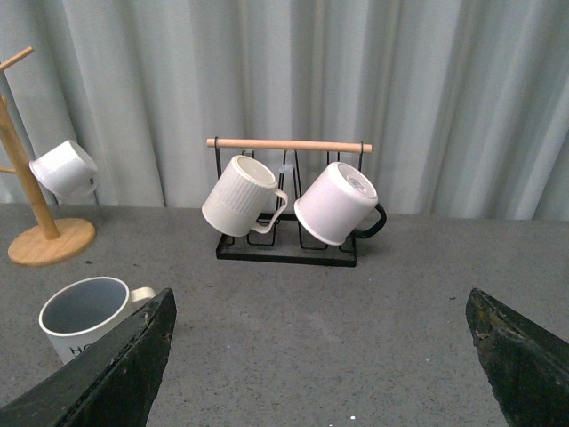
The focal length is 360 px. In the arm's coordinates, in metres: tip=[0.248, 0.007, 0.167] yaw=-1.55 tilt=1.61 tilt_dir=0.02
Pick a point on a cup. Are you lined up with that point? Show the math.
Cup: pixel (93, 304)
Where the gripper would land, going straight down: below the picture
Gap right in the picture ≈ -0.229 m
Gap up in the picture ≈ 0.226 m
Picture right, in the arm's axes = (cos(yaw), sin(yaw)) = (cos(-1.55), sin(-1.55)) = (0.021, -1.000)
Picture up, in the arm's axes = (-sin(yaw), cos(yaw)) = (1.000, 0.021)
Move = gap right × picture right + gap up × picture up = -0.229 × (0.021, -1.000) + 0.226 × (1.000, 0.021) = (0.221, 0.234) m
New position = tip + move = (0.248, 0.007) + (0.221, 0.234) = (0.469, 0.241) m
Distance to move = √(0.221² + 0.234²) = 0.322 m
Lined up (within 0.02 m)? 0.322 ≥ 0.02, so no
